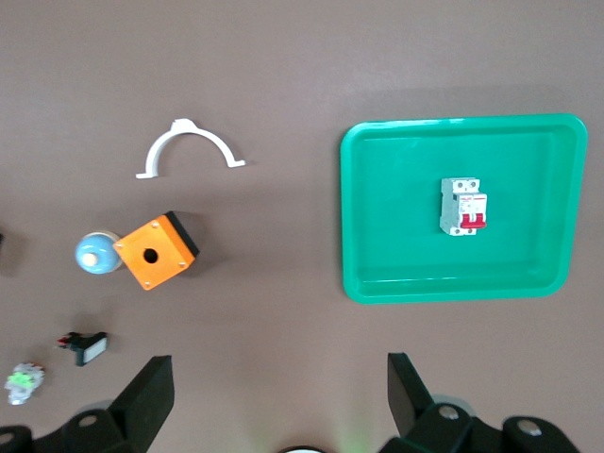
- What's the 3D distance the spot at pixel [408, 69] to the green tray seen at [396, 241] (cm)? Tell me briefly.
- 24 cm
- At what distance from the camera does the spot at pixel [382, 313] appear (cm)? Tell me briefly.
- Its depth is about 58 cm.
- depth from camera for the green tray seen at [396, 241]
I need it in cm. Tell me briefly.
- 55 cm from the camera.
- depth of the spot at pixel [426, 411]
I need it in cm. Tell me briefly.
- 11 cm from the camera.
